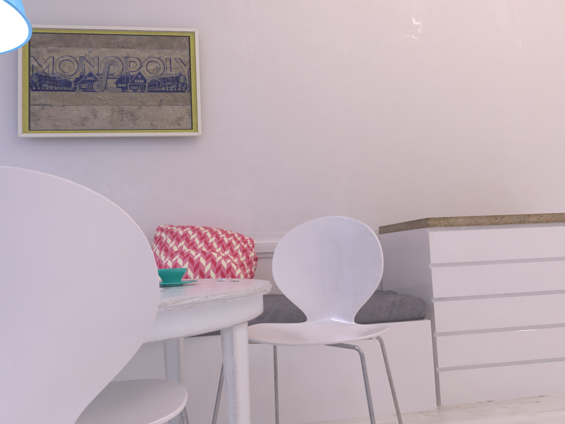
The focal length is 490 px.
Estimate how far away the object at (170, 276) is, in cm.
140.2
